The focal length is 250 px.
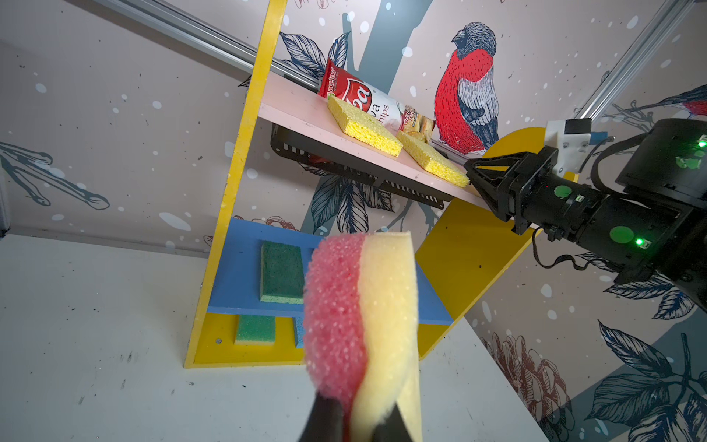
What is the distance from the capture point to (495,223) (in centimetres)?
51.6

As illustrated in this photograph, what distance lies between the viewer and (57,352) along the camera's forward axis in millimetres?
345

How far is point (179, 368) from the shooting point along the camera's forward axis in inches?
15.40

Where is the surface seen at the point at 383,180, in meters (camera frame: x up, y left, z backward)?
(0.062, -0.059, -0.469)

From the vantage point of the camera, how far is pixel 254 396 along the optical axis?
0.406 metres

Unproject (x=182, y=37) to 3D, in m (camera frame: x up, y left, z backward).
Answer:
(0.247, 0.252, -0.368)

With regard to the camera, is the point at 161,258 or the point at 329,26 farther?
the point at 161,258

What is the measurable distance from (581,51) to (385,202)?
23.65 inches

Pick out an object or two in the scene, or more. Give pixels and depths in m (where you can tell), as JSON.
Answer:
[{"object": "round sponge", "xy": [359, 325]}, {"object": "shelf", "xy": [244, 153], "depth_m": 0.239}]

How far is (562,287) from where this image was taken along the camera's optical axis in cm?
69.0

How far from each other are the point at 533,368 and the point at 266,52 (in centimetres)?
95.5

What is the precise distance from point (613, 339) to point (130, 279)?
1053 millimetres

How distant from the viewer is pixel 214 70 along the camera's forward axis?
43.9 cm

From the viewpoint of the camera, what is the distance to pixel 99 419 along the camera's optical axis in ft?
1.032

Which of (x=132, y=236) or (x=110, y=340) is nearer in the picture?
(x=110, y=340)

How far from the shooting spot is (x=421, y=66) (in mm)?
545

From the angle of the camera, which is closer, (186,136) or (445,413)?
(186,136)

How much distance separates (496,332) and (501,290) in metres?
0.130
